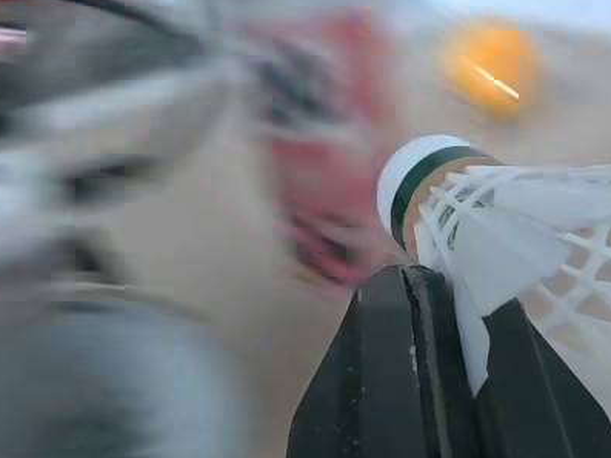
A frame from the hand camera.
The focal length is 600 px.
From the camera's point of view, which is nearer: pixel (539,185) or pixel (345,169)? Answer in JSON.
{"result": "pixel (539,185)"}

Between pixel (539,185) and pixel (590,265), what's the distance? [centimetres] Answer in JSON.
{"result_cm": 2.2}

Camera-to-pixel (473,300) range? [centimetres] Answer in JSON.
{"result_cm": 7.2}

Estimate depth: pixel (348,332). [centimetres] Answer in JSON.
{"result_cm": 7.3}

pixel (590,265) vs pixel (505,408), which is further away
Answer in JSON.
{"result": "pixel (590,265)"}

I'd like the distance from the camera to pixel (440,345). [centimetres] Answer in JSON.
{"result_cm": 6.7}

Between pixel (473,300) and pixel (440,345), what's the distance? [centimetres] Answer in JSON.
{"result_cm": 0.8}

